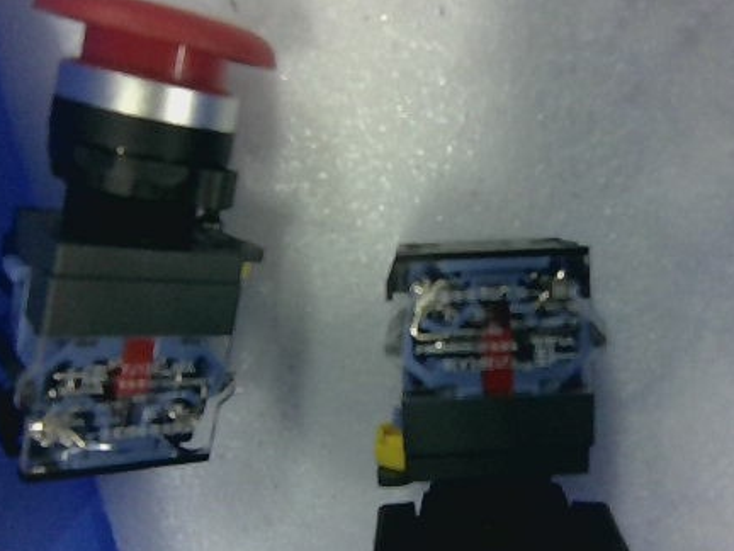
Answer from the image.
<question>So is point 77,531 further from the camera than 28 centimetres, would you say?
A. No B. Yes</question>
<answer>A</answer>
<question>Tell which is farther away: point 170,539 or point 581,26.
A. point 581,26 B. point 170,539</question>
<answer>B</answer>
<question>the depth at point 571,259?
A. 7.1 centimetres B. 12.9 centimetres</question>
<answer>B</answer>
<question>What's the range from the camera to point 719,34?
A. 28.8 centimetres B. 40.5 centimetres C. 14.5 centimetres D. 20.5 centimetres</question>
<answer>C</answer>
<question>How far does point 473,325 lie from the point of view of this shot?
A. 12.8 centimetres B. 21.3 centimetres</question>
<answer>A</answer>
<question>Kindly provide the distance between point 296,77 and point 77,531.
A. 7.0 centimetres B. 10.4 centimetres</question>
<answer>B</answer>
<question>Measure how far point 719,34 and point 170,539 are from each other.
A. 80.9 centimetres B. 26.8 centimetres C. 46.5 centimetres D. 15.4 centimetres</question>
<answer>D</answer>
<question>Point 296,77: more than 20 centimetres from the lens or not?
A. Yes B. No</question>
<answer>B</answer>
